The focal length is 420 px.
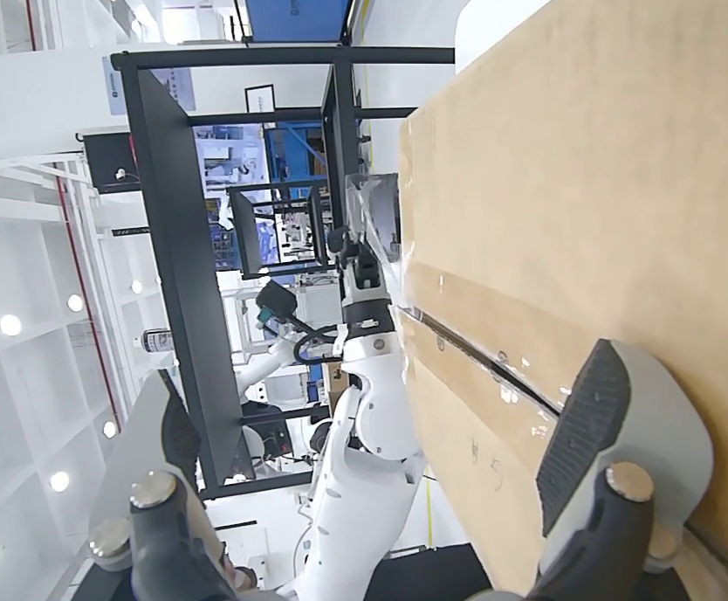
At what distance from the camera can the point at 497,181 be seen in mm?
160

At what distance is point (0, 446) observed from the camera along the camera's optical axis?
350.1cm

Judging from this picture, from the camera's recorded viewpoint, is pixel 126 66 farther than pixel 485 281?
Yes

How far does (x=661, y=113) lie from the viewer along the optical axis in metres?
0.086

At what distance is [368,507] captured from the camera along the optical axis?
410 millimetres

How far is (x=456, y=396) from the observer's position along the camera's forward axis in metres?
0.234

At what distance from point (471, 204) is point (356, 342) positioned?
285 millimetres

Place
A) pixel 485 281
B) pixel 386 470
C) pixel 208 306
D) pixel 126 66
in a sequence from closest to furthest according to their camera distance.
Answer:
pixel 485 281 → pixel 386 470 → pixel 126 66 → pixel 208 306

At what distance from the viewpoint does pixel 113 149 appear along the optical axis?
3252 millimetres

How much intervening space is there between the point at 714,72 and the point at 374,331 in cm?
39.5

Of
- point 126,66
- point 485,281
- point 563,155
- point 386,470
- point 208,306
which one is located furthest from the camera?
point 208,306

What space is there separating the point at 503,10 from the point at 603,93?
1.495 ft

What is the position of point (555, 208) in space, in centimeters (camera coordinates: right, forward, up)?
(5.7, 12.7, 2.7)

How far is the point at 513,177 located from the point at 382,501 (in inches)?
14.14

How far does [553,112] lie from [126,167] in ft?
12.385

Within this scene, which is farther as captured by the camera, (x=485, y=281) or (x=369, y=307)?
(x=369, y=307)

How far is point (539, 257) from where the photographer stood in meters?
0.139

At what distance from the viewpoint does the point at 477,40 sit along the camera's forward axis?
535mm

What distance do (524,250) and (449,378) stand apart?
0.114m

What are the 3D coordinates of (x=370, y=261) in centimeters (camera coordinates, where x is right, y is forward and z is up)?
(0.2, 44.9, 3.3)

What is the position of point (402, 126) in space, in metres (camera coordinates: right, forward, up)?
(0.022, 0.272, 0.106)

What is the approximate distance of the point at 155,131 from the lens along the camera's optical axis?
0.727 m
